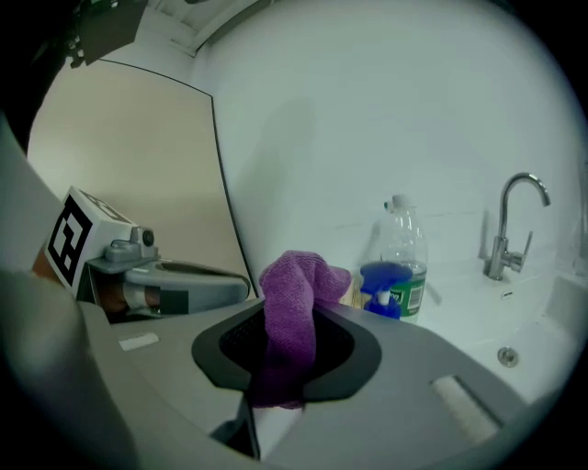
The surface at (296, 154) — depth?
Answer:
about 404 mm
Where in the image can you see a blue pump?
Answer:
(391, 279)
